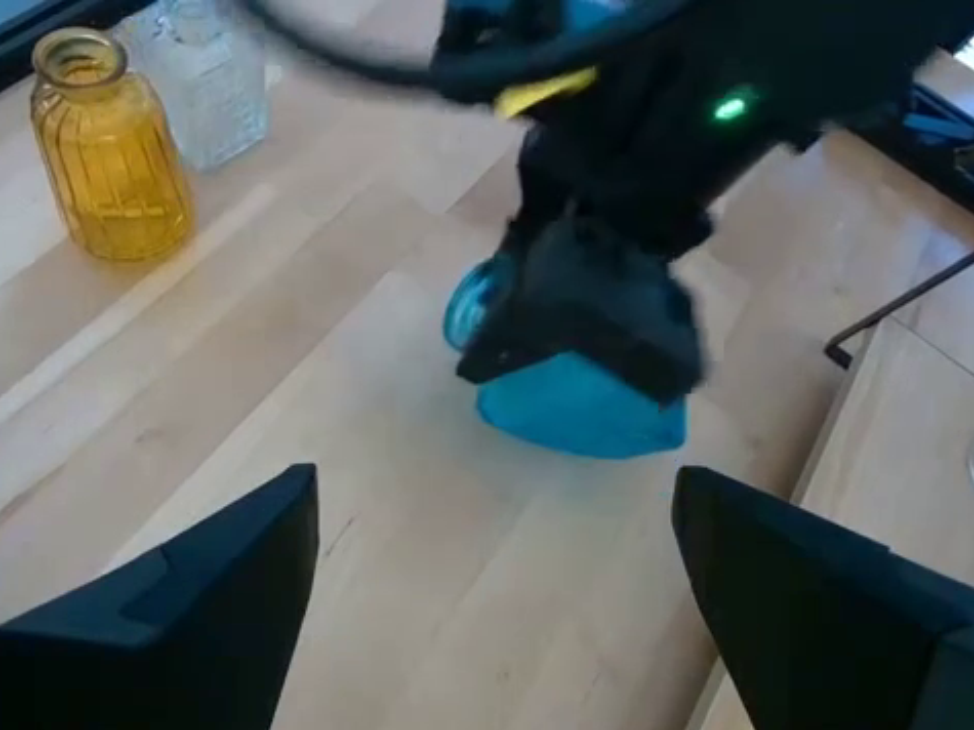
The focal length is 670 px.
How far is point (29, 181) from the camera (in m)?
0.37
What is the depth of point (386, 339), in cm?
37.4
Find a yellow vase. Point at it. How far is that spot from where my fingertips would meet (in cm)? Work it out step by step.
Where the fingertips would meet: at (495, 491), depth ≈ 11.0 cm
Yellow vase: at (97, 113), depth ≈ 28.3 cm
Ahead = object depth − fingertip depth = 28.3 − 11.0 = 17.3 cm
Right of the fingertips ≈ -15.5 cm
Down from the fingertips ≈ -13.2 cm
Straight-line distance = √(ahead² + right² + down²) = √(17.3² + (-15.5)² + (-13.2)²) = 26.7 cm
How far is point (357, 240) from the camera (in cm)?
39.5
